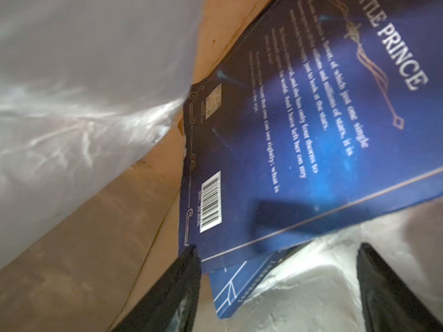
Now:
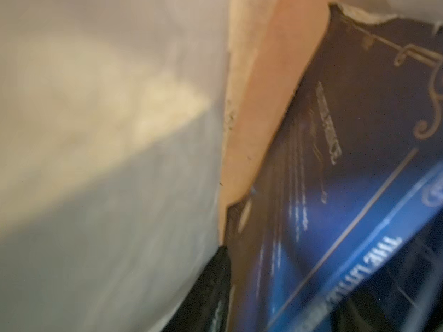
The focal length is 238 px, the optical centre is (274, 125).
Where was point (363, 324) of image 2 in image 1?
on the gripper
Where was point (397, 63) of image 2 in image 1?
moved
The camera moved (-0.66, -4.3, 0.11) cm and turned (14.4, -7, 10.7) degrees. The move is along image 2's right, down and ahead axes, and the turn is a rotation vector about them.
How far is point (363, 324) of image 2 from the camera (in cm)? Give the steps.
In image 1: it moves with the camera, so can't triangulate
Depth by eye ≈ 6.0 cm
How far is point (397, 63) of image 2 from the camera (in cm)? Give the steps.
In image 1: it moved, so can't triangulate
Depth by eye ≈ 6.5 cm
